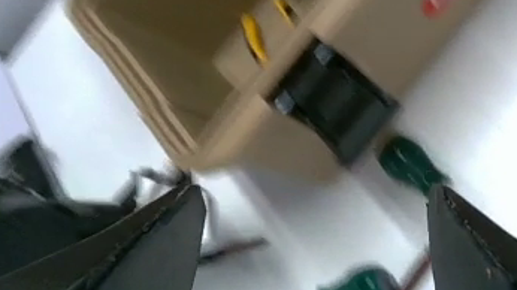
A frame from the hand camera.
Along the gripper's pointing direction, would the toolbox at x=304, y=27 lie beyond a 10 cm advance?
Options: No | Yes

Yes

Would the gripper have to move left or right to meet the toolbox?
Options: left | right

left

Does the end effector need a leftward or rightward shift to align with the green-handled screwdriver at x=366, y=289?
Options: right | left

right

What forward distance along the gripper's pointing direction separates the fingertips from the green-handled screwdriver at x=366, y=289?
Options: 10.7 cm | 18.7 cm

10.7 cm

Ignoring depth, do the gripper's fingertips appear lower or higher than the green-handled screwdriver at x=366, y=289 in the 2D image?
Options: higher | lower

higher

